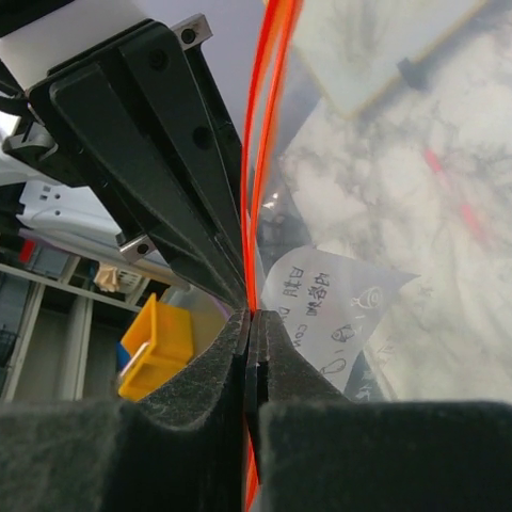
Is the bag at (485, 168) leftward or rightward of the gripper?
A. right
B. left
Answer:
A
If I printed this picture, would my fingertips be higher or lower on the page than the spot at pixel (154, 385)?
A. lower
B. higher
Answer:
B
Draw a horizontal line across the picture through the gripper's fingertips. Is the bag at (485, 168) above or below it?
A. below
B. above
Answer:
B
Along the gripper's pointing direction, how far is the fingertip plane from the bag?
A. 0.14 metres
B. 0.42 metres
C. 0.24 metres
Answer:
C
